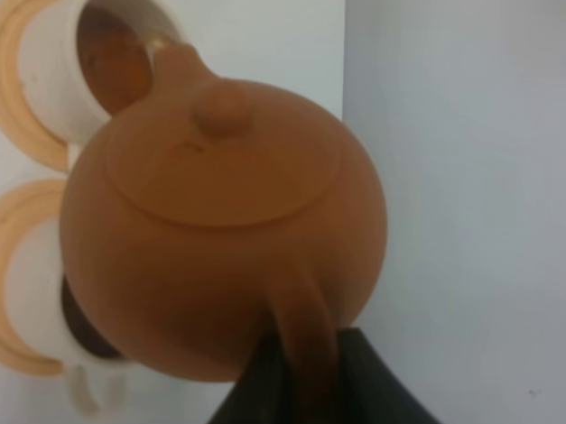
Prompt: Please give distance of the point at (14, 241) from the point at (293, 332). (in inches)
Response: 5.2 inches.

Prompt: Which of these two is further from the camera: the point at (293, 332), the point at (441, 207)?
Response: The point at (441, 207).

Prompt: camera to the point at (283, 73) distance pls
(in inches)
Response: 13.0 inches.

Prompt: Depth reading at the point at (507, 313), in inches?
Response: 13.3 inches.

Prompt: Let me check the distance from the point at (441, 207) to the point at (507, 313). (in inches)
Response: 3.0 inches.

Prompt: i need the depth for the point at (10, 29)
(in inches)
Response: 7.7 inches.

